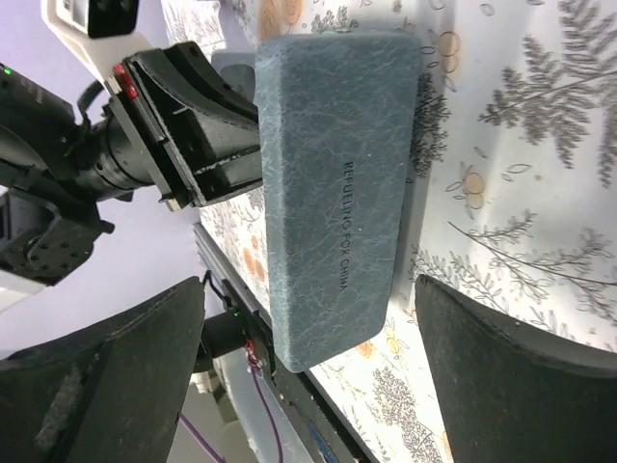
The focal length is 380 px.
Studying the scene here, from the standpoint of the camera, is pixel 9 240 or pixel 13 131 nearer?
pixel 13 131

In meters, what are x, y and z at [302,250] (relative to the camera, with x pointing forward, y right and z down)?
(0.161, -0.004, 0.006)

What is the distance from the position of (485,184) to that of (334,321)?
97mm

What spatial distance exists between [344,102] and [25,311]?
827 millimetres

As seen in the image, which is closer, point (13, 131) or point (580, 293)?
point (580, 293)

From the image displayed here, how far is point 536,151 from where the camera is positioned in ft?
0.45

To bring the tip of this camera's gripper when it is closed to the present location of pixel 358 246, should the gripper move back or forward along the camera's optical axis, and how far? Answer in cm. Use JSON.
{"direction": "forward", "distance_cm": 2.8}

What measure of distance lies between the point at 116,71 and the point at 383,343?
245 millimetres

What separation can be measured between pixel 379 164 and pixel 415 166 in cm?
4.1

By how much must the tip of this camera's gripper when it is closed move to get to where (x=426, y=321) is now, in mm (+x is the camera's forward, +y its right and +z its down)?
(-15, 42, 11)

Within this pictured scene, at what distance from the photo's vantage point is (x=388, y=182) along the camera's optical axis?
0.557 ft

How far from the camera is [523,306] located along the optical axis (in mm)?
161

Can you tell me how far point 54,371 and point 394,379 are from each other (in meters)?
0.24

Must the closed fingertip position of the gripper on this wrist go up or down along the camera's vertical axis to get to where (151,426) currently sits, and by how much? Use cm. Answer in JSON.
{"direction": "down", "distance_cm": 3.1}

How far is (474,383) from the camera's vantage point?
3.69 inches

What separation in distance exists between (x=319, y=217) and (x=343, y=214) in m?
0.01

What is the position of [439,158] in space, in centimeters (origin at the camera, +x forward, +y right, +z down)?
(17.9, 6.0, -3.7)

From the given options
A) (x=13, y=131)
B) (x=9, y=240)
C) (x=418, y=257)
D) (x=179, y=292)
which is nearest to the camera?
(x=179, y=292)

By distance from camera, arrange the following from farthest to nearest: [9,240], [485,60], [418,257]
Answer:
[9,240], [418,257], [485,60]

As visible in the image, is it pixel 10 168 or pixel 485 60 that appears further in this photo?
pixel 10 168

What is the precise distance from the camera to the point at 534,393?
68mm

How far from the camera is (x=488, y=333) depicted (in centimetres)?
8.6

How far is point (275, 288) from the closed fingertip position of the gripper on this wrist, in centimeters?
2.9

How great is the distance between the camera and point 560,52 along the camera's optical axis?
12.3 cm

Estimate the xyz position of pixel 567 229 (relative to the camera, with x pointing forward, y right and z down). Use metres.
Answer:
(0.136, 0.093, -0.002)

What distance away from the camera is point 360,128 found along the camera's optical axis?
148 millimetres

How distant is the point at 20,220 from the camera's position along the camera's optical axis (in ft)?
0.93
